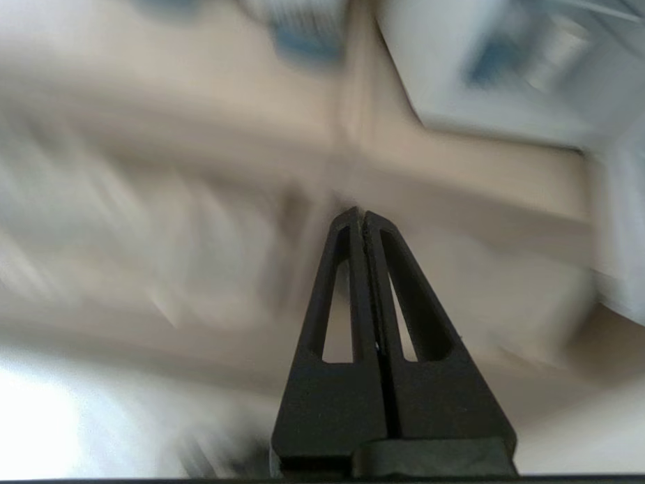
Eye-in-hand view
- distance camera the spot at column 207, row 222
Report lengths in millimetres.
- 903 mm or so.
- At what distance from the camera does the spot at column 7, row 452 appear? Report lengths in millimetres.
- Close to 1046 mm.
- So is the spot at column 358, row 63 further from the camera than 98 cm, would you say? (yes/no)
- No.
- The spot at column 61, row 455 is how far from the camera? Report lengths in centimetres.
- Depth: 107.0 cm.
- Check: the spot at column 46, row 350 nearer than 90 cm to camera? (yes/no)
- No.
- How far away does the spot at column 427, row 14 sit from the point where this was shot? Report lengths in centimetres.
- It's roughly 67.5 cm from the lens.
